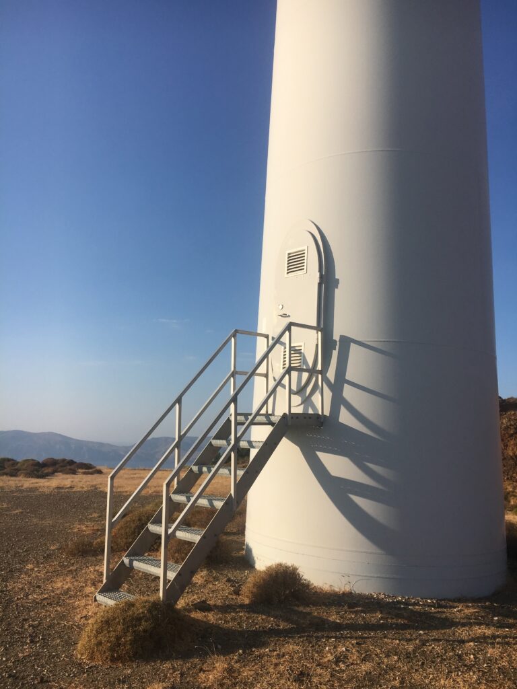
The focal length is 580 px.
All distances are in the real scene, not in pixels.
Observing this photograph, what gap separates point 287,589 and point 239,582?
1283 mm

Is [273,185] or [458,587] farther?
[273,185]

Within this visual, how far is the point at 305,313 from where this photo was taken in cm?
920

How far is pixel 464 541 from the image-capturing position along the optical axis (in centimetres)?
841

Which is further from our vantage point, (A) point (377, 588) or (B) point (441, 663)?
(A) point (377, 588)

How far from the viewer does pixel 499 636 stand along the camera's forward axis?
22.1 ft

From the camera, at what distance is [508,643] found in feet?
21.4

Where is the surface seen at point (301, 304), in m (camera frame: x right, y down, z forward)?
(0.69, -0.64, 9.29)

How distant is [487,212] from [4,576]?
32.8 ft

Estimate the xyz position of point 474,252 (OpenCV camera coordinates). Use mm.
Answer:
(3462, -1475, 9320)

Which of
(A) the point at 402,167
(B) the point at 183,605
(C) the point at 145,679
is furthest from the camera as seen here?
(A) the point at 402,167

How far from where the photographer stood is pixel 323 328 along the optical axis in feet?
29.7

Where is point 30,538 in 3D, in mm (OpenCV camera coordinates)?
(-4910, 4185, 12516)

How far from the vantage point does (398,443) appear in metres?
8.44

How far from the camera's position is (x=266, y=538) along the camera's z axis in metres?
9.30

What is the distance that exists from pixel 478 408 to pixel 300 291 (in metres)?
3.32

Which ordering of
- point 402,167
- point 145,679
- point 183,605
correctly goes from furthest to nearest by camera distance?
point 402,167 → point 183,605 → point 145,679

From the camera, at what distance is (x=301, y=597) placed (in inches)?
305

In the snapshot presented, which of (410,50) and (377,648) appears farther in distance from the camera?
(410,50)

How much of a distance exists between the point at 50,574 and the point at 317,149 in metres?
8.23

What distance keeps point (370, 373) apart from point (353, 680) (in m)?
4.25

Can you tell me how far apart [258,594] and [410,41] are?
8738mm

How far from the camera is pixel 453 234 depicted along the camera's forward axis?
910cm
